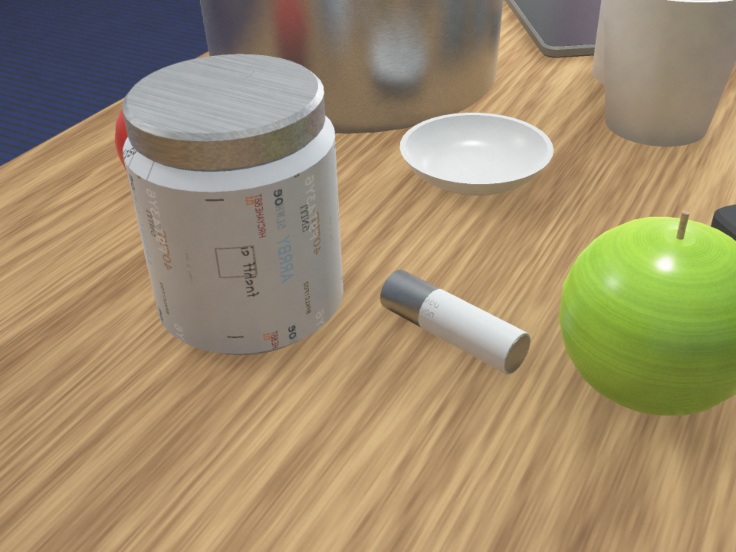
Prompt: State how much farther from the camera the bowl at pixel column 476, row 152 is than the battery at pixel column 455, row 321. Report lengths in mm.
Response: 138mm.

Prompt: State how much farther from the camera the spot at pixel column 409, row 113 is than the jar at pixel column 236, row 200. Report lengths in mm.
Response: 209mm.

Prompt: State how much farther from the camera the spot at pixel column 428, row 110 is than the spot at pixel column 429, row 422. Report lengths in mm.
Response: 196mm.

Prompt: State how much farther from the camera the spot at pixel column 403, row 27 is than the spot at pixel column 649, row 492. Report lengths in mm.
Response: 187mm.

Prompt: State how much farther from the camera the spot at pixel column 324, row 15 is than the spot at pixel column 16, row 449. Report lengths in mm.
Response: 156mm.

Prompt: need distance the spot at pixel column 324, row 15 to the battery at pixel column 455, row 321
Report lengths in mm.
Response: 214mm.

